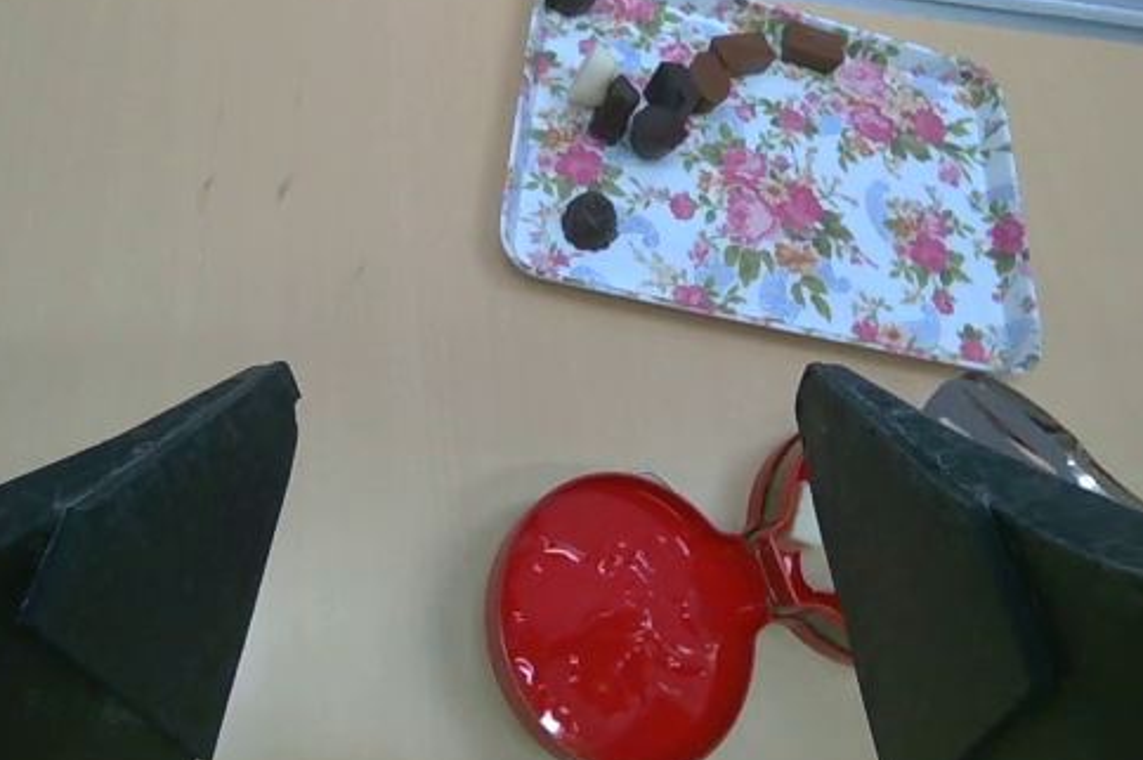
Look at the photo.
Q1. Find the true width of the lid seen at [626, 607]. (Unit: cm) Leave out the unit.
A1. 11.1

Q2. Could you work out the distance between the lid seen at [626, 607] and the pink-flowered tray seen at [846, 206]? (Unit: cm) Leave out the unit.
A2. 25.8

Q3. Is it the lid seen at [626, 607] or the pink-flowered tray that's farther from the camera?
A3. pink-flowered tray

